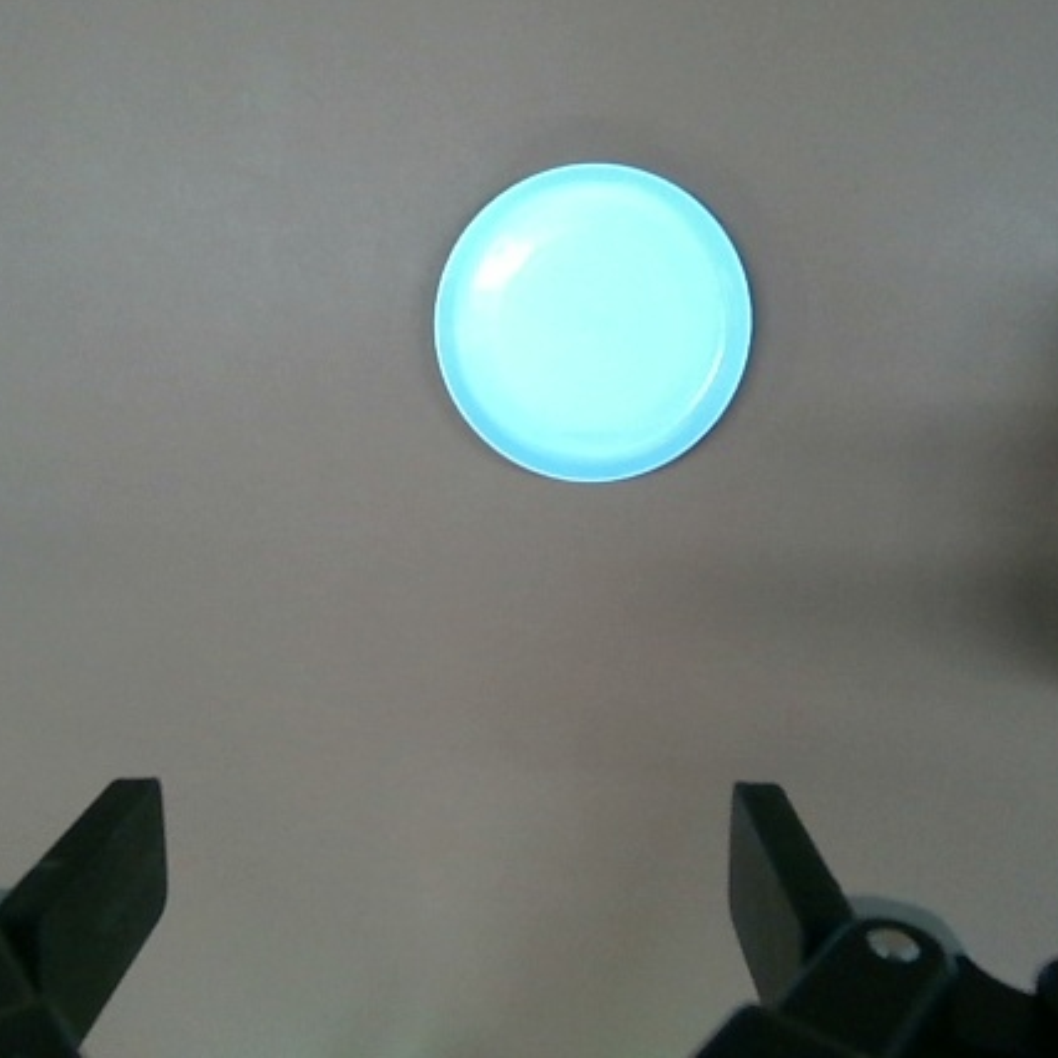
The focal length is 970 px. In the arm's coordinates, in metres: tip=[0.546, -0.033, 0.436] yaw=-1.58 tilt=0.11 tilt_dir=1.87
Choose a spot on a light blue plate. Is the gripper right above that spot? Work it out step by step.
Light blue plate: pixel (594, 311)
Where the gripper would land: (568, 484)
Offset right in the picture: about 0.017 m
Offset up in the picture: about 0.105 m
Picture right, in the arm's axes = (cos(yaw), sin(yaw)) = (cos(-1.58), sin(-1.58)) = (-0.009, -1.000)
Picture up, in the arm's axes = (-sin(yaw), cos(yaw)) = (1.000, -0.009)
Move = offset right * picture right + offset up * picture up = 0.017 * (-0.009, -1.000) + 0.105 * (1.000, -0.009) = (0.105, -0.018) m
Goal = tip + move = (0.546, -0.033) + (0.105, -0.018) = (0.651, -0.051) m
Distance to move = sqrt(0.105^2 + (-0.018)^2) = 0.107 m
Lined up (within 0.02 m)? 0.107 >= 0.02, so no
